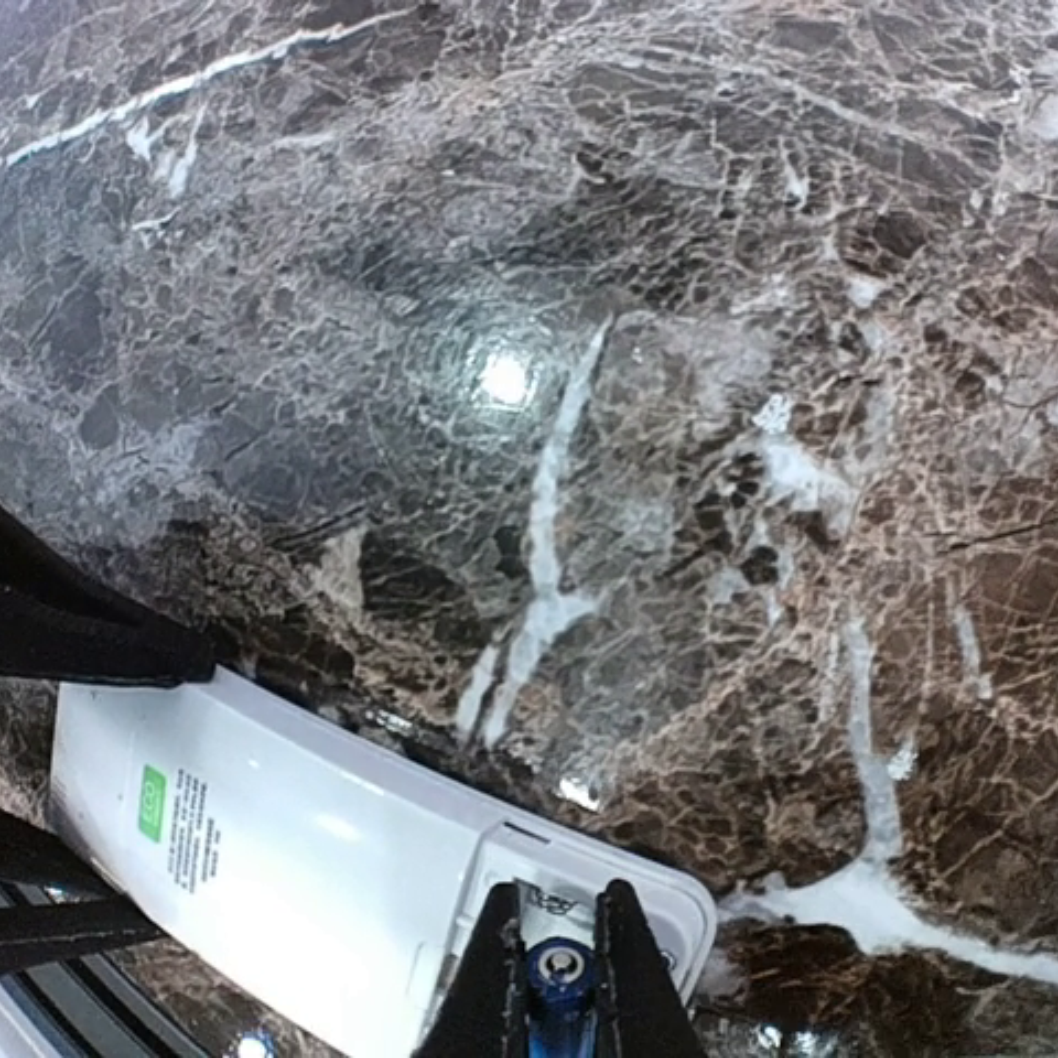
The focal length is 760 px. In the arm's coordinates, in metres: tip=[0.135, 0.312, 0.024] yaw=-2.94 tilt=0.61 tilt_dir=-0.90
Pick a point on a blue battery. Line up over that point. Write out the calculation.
Blue battery: pixel (560, 964)
Going straight down, the gripper lands at: (559, 914)
Error right in the image ≈ 0.004 m
Error up in the image ≈ -0.002 m
Image right, in the arm's axes = (cos(yaw), sin(yaw)) = (cos(-2.94), sin(-2.94)) = (-0.980, -0.200)
Image up, in the arm's axes = (-sin(yaw), cos(yaw)) = (0.200, -0.980)
Move = error right × image right + error up × image up = 0.004 × (-0.980, -0.200) + (-0.002) × (0.200, -0.980) = (-0.004, 0.001) m
Target = tip + move = (0.135, 0.312) + (-0.004, 0.001) = (0.131, 0.313) m
Distance to move = √((-0.004)² + 0.001²) = 0.004 m
Lined up already (within 0.02 m)? 0.004 < 0.02, so yes
